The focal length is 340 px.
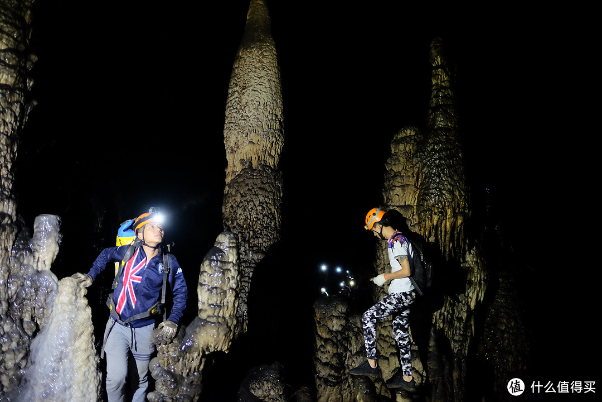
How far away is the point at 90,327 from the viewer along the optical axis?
10.1ft

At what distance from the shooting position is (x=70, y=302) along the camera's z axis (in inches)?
120

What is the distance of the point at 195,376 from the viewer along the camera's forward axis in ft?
10.4

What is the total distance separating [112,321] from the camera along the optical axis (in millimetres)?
3008

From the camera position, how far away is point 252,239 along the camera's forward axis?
4.62 m

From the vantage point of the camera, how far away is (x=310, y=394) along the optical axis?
468 cm

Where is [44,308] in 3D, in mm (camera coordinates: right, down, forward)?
(-2475, 1037, 3289)

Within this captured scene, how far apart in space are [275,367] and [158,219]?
9.07 feet

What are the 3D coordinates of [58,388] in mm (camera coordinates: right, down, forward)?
(-2172, 1682, 3053)

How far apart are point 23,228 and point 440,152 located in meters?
4.84

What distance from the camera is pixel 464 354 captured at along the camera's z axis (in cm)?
460

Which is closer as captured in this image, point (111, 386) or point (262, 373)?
point (111, 386)

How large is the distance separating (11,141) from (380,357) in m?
4.70

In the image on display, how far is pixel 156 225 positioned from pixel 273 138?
239 centimetres

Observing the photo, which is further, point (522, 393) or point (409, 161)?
point (522, 393)

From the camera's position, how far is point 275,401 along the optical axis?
173 inches

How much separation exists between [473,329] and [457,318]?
0.36 metres

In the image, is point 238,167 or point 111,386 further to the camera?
point 238,167

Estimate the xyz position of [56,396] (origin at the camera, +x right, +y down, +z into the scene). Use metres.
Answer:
(-2.19, 1.75, 3.05)

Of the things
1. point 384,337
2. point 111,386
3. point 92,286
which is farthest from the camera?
point 92,286

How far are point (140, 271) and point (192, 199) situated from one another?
24.9 feet

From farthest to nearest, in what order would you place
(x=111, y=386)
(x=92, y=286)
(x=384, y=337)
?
(x=92, y=286) → (x=384, y=337) → (x=111, y=386)

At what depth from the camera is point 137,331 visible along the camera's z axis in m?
3.00
